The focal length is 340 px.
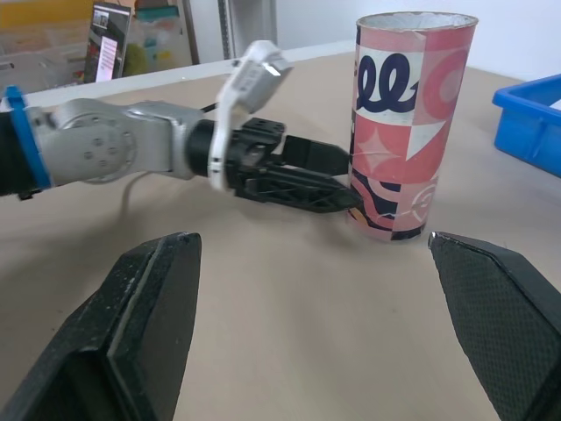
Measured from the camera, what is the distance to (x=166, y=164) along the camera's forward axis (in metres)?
0.287

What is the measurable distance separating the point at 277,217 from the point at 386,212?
0.309ft

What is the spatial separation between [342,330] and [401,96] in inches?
5.70

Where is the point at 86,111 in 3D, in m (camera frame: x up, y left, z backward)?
(0.072, 0.143, -0.249)

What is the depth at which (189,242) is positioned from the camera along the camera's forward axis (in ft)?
0.287

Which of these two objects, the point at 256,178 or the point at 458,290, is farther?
the point at 256,178

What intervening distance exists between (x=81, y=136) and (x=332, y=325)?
217mm

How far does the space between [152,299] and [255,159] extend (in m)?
0.208

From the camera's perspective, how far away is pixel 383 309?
218 mm

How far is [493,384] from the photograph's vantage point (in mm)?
73

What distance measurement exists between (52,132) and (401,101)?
0.773 feet

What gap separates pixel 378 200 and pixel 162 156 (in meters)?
0.175

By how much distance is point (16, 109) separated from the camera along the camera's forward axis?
0.231 meters

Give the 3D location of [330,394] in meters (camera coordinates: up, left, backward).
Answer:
(-0.094, -0.025, -0.175)

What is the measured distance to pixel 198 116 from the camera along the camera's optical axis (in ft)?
0.940

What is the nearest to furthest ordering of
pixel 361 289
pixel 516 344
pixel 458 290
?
pixel 516 344 < pixel 458 290 < pixel 361 289

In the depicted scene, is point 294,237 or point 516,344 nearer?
point 516,344

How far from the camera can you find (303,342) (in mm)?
201

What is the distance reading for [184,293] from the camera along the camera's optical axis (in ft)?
0.265

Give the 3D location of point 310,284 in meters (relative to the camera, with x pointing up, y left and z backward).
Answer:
(-0.051, -0.020, -0.238)

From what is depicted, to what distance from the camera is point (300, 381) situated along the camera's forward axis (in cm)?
18.2

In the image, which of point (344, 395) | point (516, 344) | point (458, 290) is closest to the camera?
point (516, 344)

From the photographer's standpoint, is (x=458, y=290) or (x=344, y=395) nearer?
(x=458, y=290)
